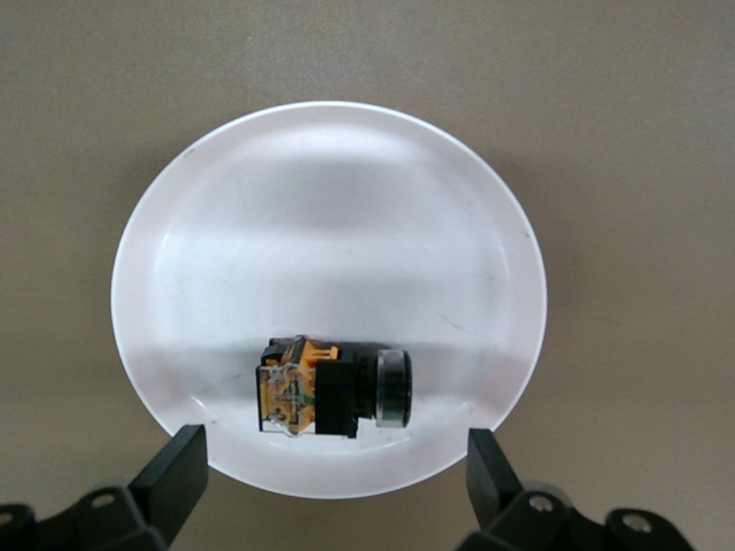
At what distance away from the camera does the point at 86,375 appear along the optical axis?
0.706 ft

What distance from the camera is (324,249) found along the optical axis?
19.9 centimetres

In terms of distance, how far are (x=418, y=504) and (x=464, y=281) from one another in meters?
0.134

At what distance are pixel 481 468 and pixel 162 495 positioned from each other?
0.290ft

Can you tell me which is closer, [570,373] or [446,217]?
[446,217]

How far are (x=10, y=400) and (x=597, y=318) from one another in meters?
0.292

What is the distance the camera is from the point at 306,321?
0.209 m

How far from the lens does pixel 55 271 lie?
19.8 centimetres

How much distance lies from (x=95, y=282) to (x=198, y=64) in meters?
0.107

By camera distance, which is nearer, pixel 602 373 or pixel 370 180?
pixel 370 180

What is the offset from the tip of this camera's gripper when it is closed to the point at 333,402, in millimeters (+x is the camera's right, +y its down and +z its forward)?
(-5, -7, 25)

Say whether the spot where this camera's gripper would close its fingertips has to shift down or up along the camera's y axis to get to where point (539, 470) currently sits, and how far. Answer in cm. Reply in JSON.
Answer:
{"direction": "down", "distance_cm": 4.7}

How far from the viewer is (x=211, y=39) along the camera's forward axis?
0.172 meters

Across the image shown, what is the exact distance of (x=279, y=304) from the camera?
0.206 metres

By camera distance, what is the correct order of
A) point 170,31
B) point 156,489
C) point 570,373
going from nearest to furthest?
1. point 156,489
2. point 170,31
3. point 570,373

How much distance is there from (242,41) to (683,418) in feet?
0.933

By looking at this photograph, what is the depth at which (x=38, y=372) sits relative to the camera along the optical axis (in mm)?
213

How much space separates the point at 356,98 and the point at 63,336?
17.5 centimetres

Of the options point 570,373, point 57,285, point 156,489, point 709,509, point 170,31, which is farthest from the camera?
point 709,509

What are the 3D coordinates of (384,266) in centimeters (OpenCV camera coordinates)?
(0.6, -0.5, 20.3)

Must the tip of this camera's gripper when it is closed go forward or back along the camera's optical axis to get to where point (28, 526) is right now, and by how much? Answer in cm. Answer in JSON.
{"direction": "back", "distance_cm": 6.4}

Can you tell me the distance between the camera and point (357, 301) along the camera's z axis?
207 mm

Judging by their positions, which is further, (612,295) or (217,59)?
(612,295)

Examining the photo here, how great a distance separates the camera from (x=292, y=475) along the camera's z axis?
222 mm

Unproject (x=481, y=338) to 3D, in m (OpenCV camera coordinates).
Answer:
(0.054, 0.029, 0.215)

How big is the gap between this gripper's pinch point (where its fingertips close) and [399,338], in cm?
6.4

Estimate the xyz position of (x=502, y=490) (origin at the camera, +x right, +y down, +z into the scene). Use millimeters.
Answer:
(34, 55, 114)
